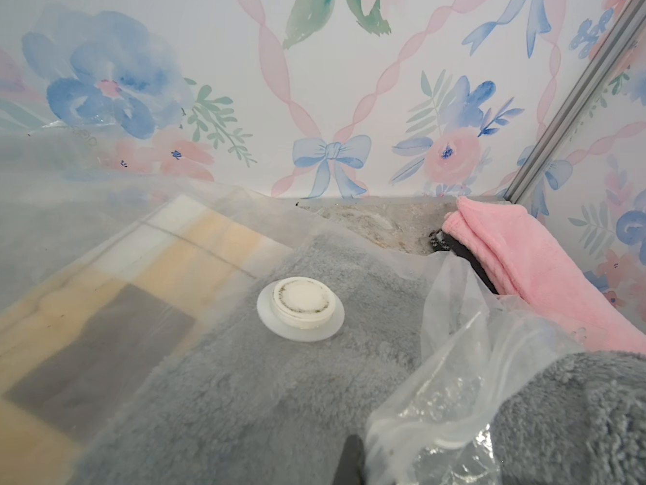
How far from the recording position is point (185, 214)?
336mm

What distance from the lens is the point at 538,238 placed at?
1.760 ft

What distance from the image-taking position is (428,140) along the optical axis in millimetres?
619

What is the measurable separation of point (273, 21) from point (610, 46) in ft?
2.023

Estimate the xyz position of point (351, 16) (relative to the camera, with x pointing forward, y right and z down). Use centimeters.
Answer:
(45.2, 4.1, -28.1)

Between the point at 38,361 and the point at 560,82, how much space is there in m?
0.841

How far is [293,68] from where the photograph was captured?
476 mm

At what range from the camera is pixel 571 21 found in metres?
0.533

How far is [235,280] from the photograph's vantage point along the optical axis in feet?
0.965

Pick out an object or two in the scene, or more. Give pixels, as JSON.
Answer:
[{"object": "valve cap", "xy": [299, 307]}]

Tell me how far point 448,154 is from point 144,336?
608 mm

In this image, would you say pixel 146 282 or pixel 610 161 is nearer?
pixel 146 282

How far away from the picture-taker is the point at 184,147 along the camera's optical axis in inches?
19.81

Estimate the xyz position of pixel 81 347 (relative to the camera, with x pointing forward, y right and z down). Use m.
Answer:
(0.231, -0.155, 0.065)

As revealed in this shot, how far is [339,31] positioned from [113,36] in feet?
0.864

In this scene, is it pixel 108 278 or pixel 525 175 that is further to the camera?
pixel 525 175

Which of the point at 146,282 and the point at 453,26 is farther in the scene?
the point at 453,26

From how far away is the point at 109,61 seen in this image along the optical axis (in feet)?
1.381
